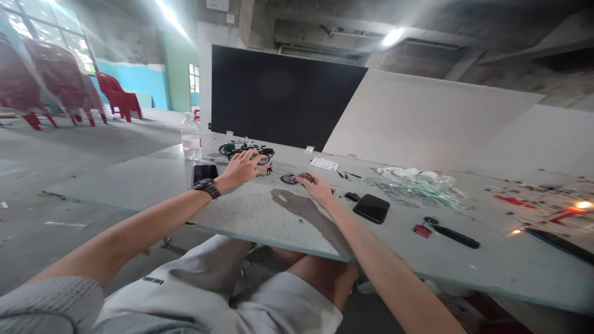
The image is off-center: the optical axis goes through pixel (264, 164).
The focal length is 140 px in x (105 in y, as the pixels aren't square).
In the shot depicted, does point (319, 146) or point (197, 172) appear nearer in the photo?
point (197, 172)

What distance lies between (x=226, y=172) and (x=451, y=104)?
1424 millimetres

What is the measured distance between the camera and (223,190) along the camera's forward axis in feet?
1.160

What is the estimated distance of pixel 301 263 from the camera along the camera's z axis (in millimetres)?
410

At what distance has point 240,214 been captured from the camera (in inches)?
13.65

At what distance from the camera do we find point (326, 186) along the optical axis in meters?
0.378

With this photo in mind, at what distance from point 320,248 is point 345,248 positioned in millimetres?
56

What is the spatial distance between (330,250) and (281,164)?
453 mm

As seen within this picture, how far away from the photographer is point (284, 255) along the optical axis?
0.454 metres

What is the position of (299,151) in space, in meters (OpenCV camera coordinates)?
(0.223, -0.113, 0.930)

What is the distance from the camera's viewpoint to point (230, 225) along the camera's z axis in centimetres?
31.2

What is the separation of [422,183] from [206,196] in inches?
39.85

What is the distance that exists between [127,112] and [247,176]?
4422mm

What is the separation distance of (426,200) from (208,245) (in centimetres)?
84.4

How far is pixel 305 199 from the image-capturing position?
1.444 ft

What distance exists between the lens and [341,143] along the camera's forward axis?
93.6 cm

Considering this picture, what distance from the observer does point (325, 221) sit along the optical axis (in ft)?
1.209

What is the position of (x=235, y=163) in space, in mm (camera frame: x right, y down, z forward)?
(-78, -4, 387)

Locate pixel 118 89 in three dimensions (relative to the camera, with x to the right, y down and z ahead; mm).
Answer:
(-2766, -1859, 2705)
